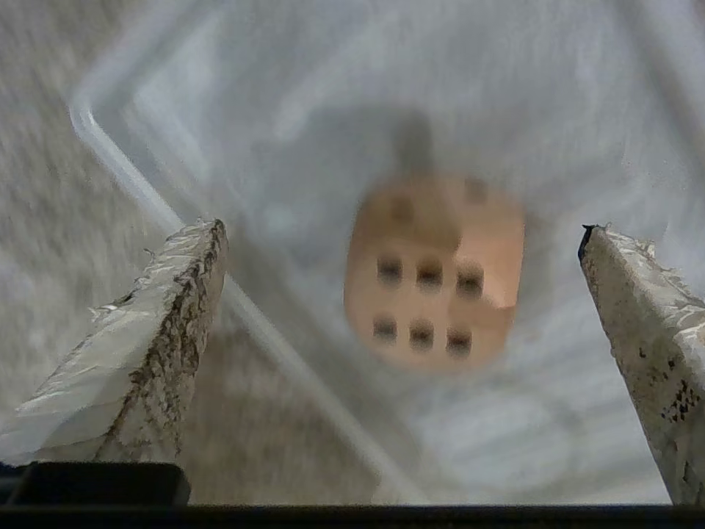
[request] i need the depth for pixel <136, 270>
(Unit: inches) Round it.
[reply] around 9 in
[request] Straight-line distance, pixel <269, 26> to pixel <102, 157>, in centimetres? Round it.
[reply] around 9 cm
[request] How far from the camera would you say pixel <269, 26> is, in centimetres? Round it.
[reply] around 16 cm
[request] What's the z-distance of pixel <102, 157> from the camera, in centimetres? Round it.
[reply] around 20 cm
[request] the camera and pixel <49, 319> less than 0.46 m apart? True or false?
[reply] true
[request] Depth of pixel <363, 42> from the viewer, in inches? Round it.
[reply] around 6 in
